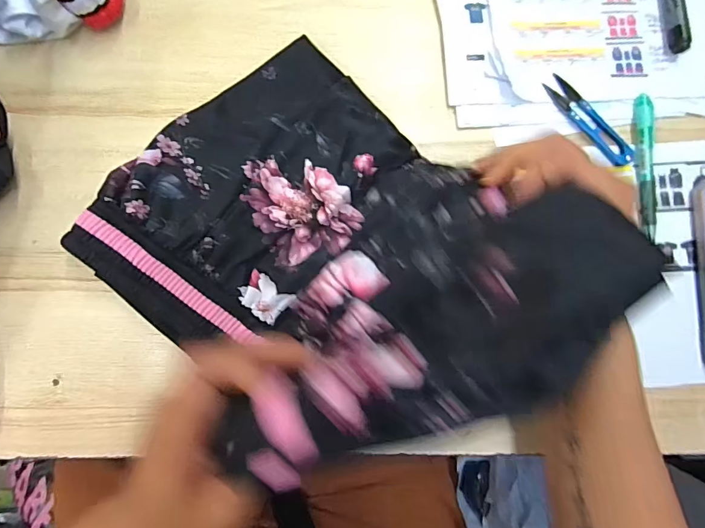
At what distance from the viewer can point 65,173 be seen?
35.3cm

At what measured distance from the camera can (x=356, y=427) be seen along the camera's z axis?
0.18 metres

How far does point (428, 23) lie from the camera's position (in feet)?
1.29

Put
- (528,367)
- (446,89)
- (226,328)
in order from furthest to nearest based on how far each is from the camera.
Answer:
(446,89)
(226,328)
(528,367)

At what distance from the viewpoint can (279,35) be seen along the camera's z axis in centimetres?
38.1

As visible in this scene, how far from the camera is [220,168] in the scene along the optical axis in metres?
0.34

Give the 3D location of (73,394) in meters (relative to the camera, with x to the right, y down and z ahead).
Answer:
(-0.227, 0.106, 0.337)

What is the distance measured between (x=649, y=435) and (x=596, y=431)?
35mm

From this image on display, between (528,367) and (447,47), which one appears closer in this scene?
(528,367)

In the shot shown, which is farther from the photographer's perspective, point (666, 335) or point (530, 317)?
point (666, 335)

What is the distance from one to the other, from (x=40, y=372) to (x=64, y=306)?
0.06 metres

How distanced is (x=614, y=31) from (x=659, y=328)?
281mm

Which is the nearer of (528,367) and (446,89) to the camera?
(528,367)

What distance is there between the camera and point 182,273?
0.33m

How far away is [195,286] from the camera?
33.0 cm

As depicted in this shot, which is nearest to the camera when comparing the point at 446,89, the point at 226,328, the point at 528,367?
the point at 528,367

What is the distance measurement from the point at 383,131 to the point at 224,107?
135 millimetres

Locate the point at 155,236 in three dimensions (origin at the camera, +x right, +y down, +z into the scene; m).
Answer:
(-0.151, -0.022, 0.321)

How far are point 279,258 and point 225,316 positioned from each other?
0.06 metres

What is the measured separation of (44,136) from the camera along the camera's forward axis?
35.3 centimetres

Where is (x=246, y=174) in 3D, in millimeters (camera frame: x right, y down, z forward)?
(-85, -71, 336)

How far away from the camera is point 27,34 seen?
342mm

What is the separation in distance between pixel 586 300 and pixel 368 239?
13.9 centimetres
